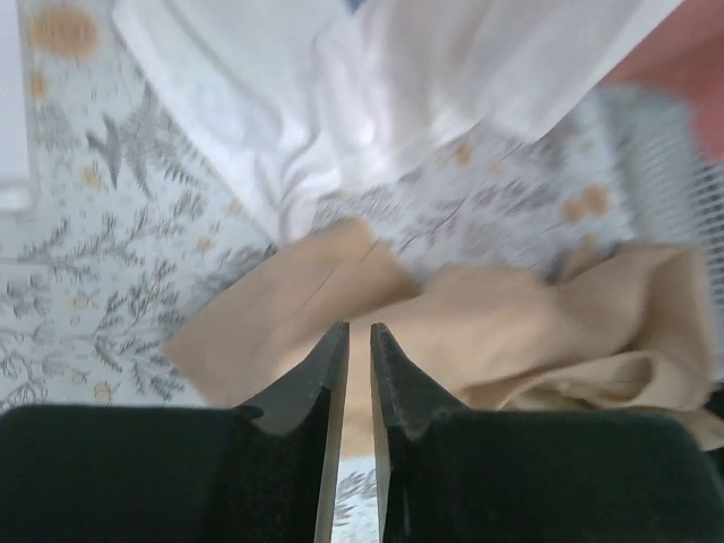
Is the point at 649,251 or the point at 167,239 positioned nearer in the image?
the point at 167,239

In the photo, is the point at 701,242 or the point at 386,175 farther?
the point at 701,242

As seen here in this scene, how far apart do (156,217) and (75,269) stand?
6.9 centimetres

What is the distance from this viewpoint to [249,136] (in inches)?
14.65

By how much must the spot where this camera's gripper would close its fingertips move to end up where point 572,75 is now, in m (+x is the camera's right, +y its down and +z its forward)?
(0.125, -0.136, 0.104)

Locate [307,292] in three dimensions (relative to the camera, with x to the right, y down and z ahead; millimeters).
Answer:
(-46, 12, 353)

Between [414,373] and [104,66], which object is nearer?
[414,373]

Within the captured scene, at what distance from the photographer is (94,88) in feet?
1.132

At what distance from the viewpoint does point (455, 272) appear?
1.308ft

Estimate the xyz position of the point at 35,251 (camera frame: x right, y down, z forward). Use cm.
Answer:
(-23.7, -1.9, 31.3)

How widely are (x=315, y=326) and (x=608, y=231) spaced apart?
363 millimetres

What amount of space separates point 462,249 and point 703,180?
10.24 inches

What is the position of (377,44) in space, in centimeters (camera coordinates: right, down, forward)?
(1.1, -20.8, 38.9)

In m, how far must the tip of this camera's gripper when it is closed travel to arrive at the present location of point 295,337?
0.196

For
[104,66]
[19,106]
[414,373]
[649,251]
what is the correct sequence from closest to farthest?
[414,373], [19,106], [104,66], [649,251]

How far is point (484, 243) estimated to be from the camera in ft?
1.442

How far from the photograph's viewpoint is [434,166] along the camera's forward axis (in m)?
0.436

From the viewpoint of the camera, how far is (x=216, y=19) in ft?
1.214

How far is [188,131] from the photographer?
360 millimetres

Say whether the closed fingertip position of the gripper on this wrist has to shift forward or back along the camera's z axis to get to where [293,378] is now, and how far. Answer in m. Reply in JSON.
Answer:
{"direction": "back", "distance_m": 0.053}

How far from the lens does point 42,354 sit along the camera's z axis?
0.999 ft

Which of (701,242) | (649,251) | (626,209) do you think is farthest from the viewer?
(626,209)

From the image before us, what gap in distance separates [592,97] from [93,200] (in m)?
0.544

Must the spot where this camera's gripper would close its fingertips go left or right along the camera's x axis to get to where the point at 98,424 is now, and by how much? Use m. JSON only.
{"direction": "left", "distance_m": 0.017}

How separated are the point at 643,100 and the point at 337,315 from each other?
459 millimetres

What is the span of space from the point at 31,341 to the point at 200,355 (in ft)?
0.373

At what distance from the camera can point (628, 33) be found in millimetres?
225
